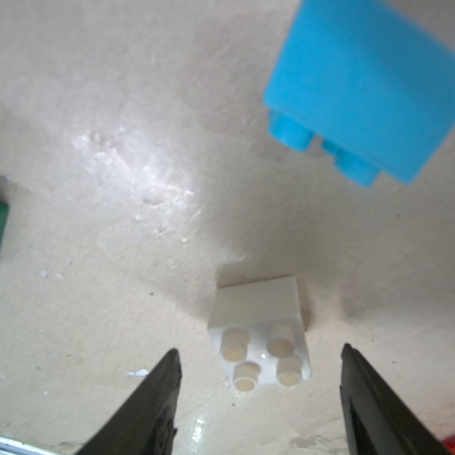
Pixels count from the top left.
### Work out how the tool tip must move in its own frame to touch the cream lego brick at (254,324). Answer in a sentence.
To land the fingertips on the cream lego brick at (254,324), translate the gripper 0.1 inches left, 0.9 inches up and 0.0 inches back.

